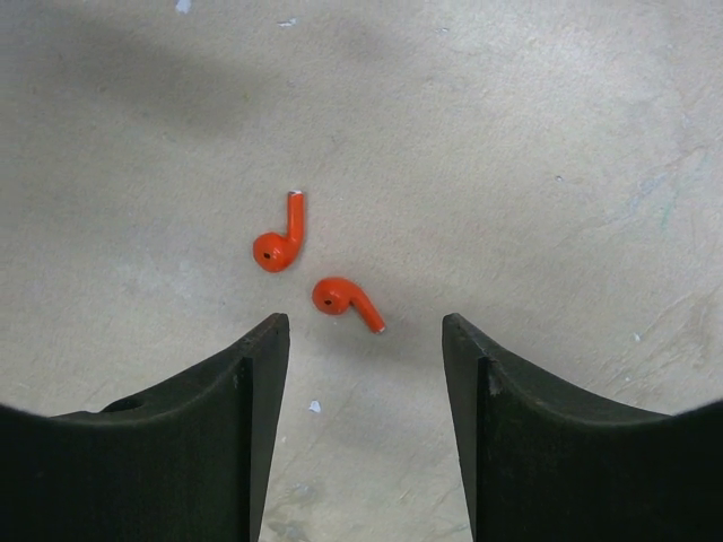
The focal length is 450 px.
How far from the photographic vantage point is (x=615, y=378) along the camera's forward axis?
0.197 meters

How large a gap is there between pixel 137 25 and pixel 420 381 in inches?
6.88

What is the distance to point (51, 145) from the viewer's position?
164 mm

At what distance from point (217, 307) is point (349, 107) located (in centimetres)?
9.5

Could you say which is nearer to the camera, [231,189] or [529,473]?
[529,473]

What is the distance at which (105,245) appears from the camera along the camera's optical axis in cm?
17.4

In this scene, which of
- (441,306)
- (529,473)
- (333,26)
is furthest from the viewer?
(441,306)

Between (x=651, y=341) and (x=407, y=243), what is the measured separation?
11.8cm

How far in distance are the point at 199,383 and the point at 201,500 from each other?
0.87 inches

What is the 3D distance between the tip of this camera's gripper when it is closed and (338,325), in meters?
0.038

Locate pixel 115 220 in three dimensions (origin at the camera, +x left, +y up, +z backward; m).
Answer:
(0.099, 0.022, -0.172)

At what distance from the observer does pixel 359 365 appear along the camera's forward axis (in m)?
0.191

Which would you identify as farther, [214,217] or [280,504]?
[280,504]

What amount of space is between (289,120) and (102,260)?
93mm

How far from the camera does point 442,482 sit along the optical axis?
0.207 metres

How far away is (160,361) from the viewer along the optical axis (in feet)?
0.614

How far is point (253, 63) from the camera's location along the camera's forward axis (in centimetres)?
16.0

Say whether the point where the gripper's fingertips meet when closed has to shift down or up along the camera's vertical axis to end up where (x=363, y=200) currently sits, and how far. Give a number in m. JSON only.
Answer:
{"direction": "up", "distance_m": 0.046}

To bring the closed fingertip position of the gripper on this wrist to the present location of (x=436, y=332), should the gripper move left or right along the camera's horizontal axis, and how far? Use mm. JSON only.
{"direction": "right", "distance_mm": 30}

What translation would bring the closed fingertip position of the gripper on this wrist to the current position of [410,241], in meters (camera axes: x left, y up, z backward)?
(-0.018, 0.030, -0.028)

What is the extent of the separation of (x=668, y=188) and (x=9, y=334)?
0.276 meters

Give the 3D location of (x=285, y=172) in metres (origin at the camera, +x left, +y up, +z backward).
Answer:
(0.032, 0.040, -0.170)

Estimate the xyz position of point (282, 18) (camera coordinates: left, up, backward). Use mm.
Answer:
(31, 92, -156)

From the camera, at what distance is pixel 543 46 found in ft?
0.530

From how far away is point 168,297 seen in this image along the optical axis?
180 mm

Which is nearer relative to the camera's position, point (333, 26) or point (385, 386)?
point (333, 26)

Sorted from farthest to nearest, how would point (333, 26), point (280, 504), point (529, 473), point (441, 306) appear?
point (280, 504)
point (441, 306)
point (333, 26)
point (529, 473)
